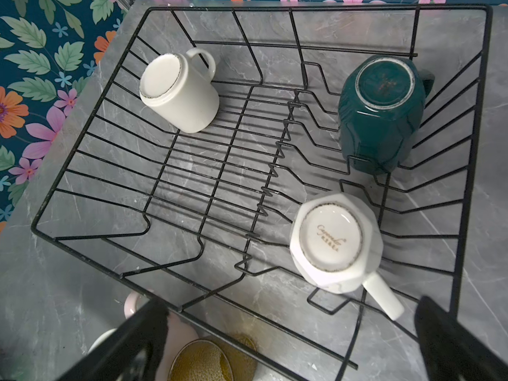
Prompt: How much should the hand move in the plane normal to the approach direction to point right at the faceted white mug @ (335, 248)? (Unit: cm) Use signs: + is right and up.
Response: +3.6, -3.9

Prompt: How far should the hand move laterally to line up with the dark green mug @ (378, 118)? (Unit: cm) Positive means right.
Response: +7.5

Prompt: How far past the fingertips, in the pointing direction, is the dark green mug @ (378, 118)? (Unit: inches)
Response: 5.4

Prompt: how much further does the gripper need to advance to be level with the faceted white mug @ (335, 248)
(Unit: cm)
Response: 7.3

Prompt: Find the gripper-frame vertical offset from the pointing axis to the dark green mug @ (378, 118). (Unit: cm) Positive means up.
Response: +3.2

